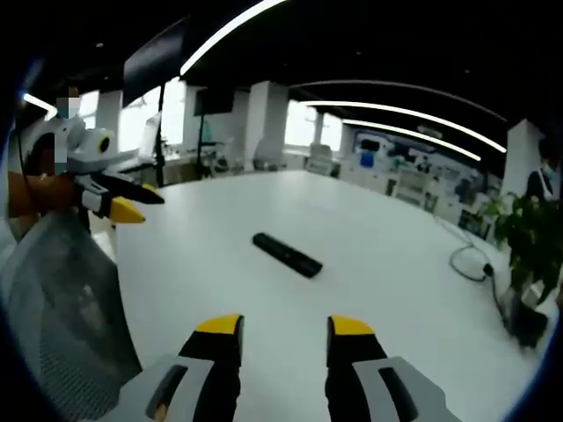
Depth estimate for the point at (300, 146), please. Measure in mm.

~4322 mm.

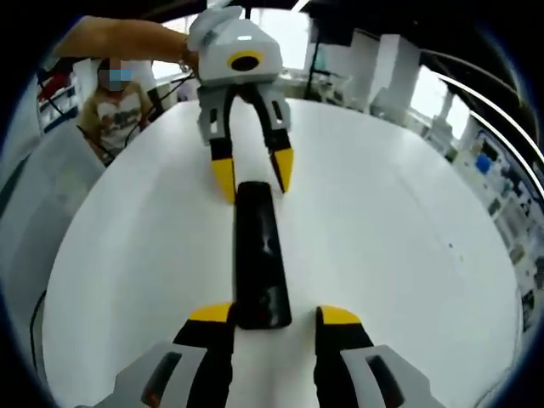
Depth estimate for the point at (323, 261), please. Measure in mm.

~161 mm.

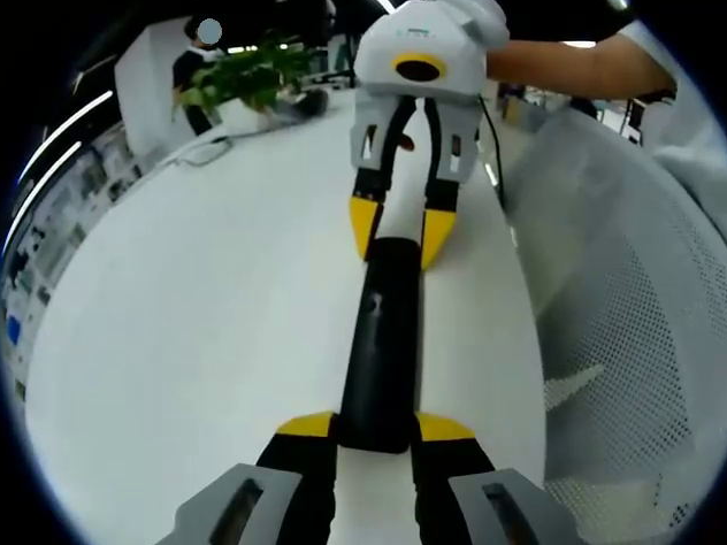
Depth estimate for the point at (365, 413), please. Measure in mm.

~105 mm.

